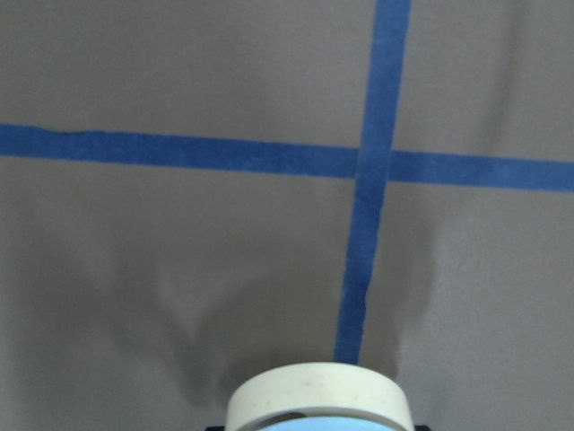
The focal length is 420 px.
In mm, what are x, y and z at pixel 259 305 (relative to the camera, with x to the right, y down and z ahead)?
(-10, 32, 150)

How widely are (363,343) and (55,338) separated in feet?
0.377

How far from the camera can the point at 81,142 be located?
13.1cm

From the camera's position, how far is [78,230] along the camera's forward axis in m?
0.140

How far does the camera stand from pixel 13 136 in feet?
0.423

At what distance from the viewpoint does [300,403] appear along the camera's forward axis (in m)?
0.115

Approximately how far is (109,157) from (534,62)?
13.2cm

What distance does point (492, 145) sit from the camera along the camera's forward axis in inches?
5.18

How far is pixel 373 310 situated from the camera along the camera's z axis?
151 millimetres

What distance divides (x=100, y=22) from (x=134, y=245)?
0.227 feet

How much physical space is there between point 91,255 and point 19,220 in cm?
2.6

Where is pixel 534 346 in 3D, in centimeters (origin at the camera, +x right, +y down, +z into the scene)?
(9.4, 4.9, 15.7)

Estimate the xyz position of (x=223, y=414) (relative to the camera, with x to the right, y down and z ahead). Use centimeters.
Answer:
(-2.5, 7.9, 16.8)

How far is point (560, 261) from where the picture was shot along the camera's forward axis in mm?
145

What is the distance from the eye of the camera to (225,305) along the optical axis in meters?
0.150

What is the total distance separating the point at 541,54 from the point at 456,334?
0.098 m

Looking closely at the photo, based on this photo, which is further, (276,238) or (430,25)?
(276,238)

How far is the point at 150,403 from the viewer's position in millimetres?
165

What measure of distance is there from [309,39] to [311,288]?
81mm

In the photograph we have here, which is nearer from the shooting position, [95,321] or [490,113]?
[490,113]
